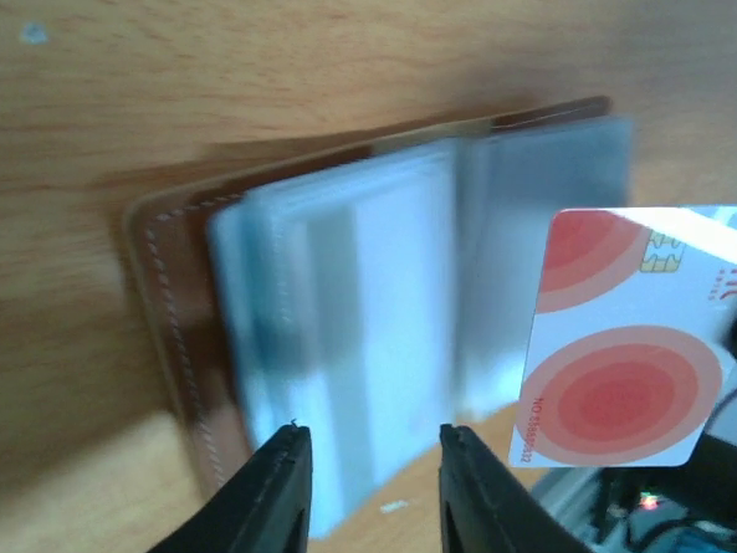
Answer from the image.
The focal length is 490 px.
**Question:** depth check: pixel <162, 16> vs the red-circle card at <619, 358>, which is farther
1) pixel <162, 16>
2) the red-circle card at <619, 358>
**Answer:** 2

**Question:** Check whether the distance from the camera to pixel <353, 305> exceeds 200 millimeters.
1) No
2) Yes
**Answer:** 1

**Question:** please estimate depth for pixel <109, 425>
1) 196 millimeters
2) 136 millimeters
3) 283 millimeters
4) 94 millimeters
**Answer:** 4

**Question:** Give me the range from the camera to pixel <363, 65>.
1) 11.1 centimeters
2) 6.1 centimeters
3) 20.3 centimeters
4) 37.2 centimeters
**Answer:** 1

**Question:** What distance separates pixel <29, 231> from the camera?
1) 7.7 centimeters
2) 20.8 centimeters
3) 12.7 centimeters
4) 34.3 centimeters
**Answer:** 1

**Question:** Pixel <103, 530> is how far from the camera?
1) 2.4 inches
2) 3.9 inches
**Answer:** 2

